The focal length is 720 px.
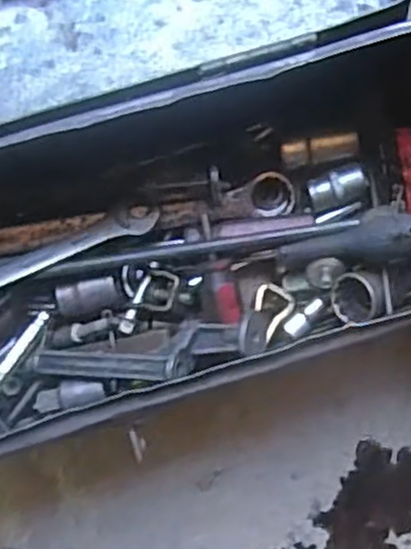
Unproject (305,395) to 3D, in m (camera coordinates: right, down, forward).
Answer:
(0.074, 0.087, 0.525)

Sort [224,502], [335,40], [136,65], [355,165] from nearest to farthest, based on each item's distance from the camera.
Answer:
1. [335,40]
2. [136,65]
3. [355,165]
4. [224,502]

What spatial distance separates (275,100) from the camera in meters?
0.495

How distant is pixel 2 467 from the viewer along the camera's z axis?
0.533 meters

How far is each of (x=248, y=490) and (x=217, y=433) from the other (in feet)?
0.147

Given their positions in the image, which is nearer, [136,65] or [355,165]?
[136,65]

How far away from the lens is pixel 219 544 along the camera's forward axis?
1.703 feet

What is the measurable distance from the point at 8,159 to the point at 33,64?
0.363 ft

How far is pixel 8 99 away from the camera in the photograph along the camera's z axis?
0.421 m

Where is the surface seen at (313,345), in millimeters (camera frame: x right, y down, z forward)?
(57, 37, 372)

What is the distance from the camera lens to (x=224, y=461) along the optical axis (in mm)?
527

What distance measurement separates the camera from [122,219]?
0.467 m

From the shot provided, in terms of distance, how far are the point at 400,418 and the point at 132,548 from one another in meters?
0.207

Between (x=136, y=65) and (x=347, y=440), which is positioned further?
(x=347, y=440)

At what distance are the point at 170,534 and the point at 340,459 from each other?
12.8 centimetres

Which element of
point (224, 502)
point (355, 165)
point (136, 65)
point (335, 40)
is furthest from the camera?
point (224, 502)

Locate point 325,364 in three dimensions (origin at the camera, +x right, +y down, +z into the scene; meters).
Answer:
(0.089, 0.065, 0.525)

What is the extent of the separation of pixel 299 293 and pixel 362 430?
0.116 m

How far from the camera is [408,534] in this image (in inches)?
20.09

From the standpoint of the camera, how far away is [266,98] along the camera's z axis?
19.51 inches

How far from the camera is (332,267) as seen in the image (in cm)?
46.7

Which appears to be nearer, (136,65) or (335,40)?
(335,40)

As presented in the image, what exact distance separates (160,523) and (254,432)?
0.088 metres
